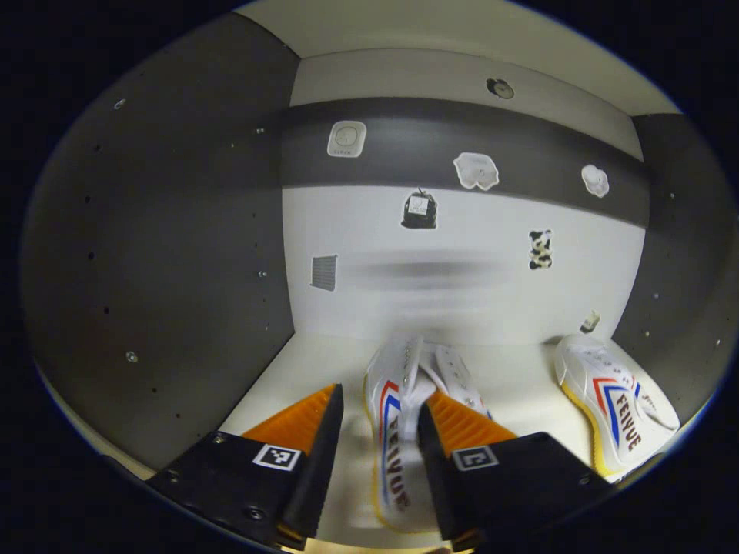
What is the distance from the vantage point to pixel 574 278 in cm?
21.1

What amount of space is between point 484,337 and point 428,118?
0.276 metres

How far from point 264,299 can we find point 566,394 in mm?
326

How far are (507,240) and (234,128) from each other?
0.887ft

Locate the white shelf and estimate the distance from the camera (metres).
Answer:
(519, 377), 0.210 metres

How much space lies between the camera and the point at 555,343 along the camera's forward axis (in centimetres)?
25.1

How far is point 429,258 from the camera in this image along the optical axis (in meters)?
0.235

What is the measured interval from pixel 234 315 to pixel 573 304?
363 millimetres

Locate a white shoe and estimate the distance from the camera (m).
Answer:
[392,431], 0.114 m

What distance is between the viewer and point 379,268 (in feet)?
0.808

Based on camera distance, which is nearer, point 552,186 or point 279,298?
point 552,186

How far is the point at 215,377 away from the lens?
150mm

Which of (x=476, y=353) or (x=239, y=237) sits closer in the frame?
(x=239, y=237)

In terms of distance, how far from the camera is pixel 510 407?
6.65 inches

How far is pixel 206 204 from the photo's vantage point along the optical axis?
13.6 cm

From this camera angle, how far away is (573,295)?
0.219m

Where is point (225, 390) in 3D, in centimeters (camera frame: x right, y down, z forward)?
(-12.1, 10.6, 15.8)

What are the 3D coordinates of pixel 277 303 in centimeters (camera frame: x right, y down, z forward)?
(-10.0, 3.2, 25.2)

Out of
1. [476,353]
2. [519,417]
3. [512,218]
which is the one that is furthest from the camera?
[476,353]
